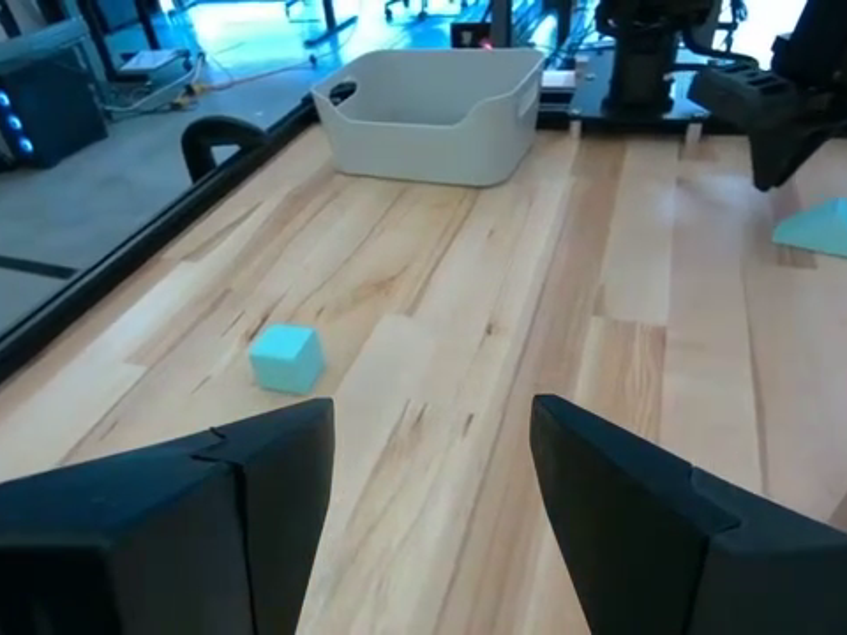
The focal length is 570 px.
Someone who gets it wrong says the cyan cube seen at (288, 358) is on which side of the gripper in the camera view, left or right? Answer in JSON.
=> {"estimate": "right"}
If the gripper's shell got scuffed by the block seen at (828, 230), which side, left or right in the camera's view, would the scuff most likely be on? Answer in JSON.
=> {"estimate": "right"}
